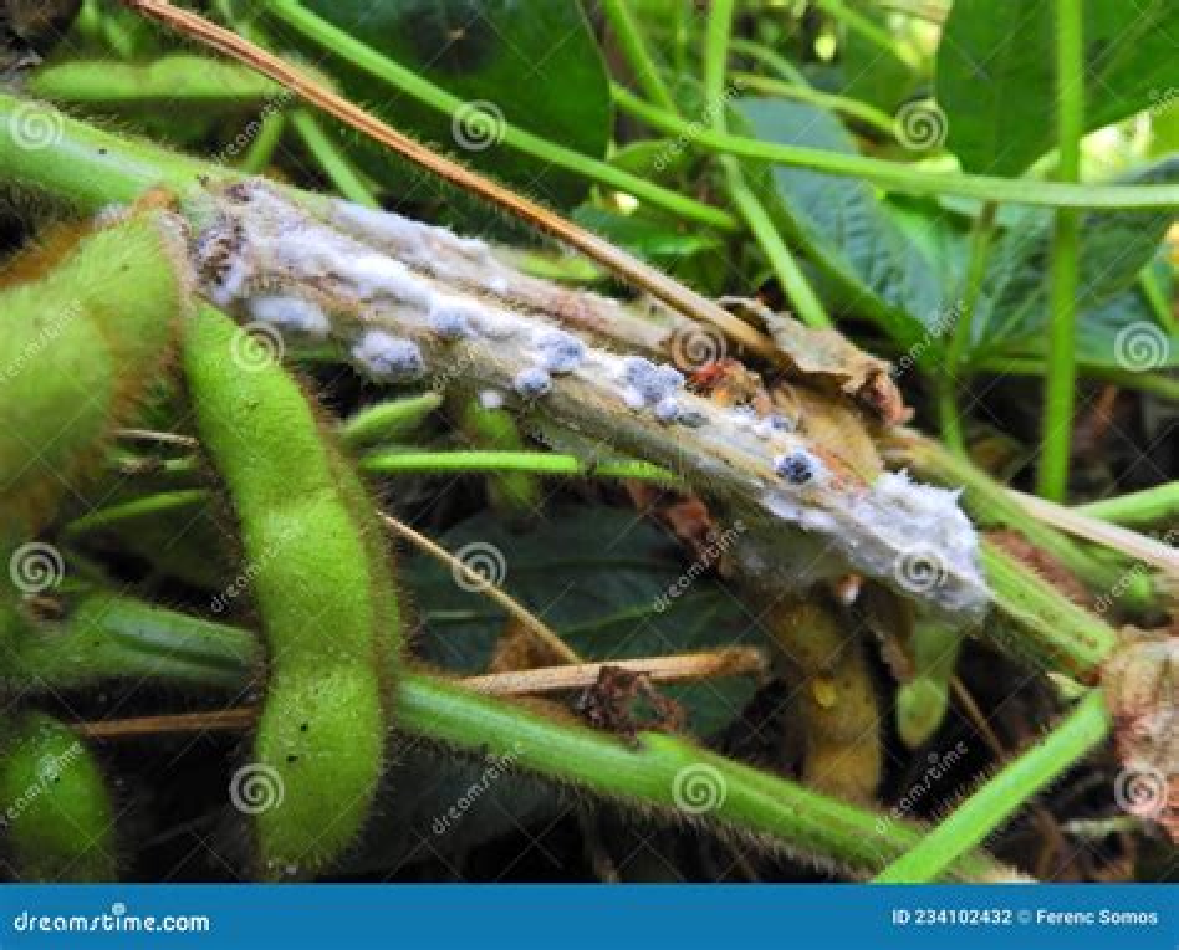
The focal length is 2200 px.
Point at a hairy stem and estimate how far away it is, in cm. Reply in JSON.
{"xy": [1003, 794], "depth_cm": 18.9}
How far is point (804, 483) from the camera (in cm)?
19.6
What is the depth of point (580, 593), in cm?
22.4
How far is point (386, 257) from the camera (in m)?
0.198
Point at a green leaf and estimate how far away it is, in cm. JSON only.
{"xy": [585, 600], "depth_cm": 22.4}
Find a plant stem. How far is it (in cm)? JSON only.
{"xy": [518, 742], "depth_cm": 19.2}
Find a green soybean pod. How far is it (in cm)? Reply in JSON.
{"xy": [302, 598], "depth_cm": 17.9}
